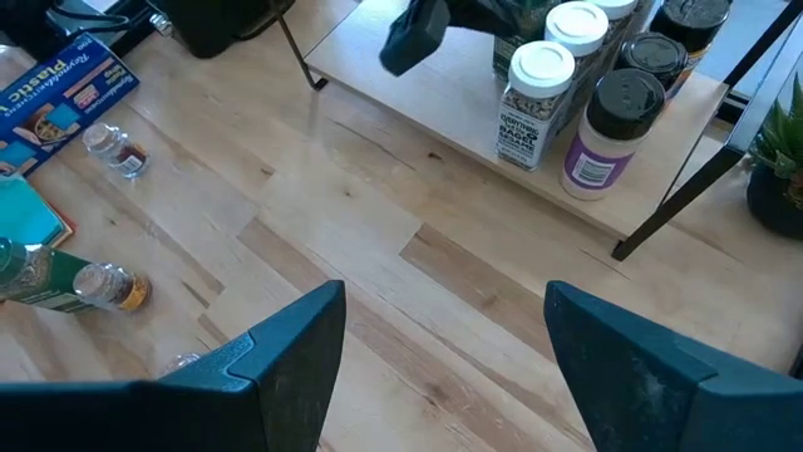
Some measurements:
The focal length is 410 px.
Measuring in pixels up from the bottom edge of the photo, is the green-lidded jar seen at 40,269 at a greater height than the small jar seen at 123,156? no
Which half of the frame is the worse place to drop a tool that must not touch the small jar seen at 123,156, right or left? left
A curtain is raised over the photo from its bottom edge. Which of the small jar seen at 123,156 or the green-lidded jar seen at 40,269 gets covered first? the green-lidded jar
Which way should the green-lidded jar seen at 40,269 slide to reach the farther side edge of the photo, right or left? right
